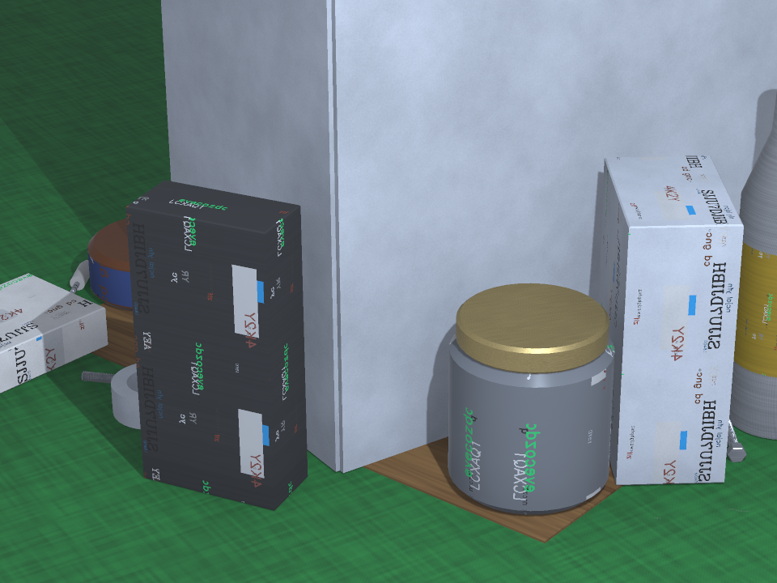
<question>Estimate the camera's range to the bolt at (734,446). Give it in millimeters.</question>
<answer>The depth is 1160 millimeters.</answer>
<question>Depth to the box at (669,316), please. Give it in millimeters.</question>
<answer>It's about 1093 millimeters away.</answer>
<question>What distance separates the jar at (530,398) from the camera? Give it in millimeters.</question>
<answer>1074 millimeters, roughly.</answer>
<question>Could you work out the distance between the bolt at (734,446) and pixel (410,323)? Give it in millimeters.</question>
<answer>About 196 millimeters.</answer>
